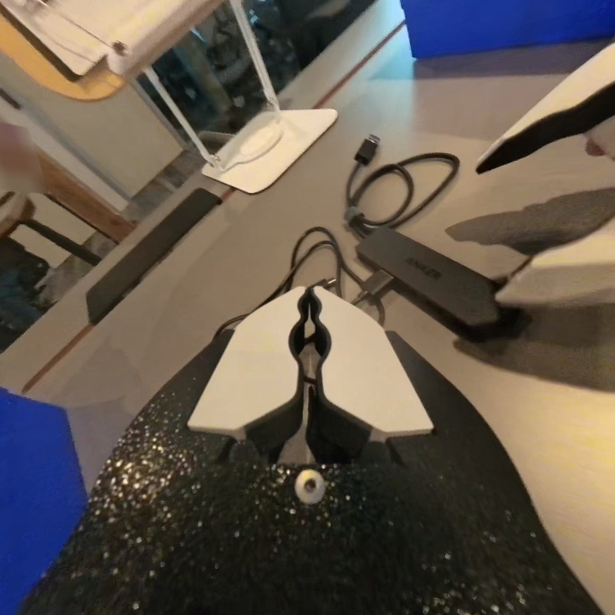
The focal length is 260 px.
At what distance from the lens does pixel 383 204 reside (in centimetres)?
23.0

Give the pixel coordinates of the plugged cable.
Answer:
(376, 286)

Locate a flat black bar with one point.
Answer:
[150,253]

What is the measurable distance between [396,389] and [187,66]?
4109 millimetres

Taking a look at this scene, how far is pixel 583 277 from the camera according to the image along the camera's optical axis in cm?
8.7

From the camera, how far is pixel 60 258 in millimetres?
3020

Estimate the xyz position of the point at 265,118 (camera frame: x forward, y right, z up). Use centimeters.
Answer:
(45.2, -7.4, 33.1)

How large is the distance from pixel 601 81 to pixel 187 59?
4001mm

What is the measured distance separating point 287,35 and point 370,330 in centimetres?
114.7

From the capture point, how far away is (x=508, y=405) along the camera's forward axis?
125mm

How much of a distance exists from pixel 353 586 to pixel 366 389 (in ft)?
0.134

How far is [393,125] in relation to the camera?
0.933 ft

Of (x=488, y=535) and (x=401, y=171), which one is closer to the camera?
(x=488, y=535)

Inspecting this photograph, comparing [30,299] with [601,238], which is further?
[30,299]

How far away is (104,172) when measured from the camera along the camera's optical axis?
113.48 inches

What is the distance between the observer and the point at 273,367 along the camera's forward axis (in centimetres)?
8.1

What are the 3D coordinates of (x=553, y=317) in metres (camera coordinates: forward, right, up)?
(0.134, 0.128, -0.005)

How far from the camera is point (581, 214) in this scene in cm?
15.4

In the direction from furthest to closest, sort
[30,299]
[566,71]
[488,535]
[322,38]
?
1. [30,299]
2. [322,38]
3. [566,71]
4. [488,535]
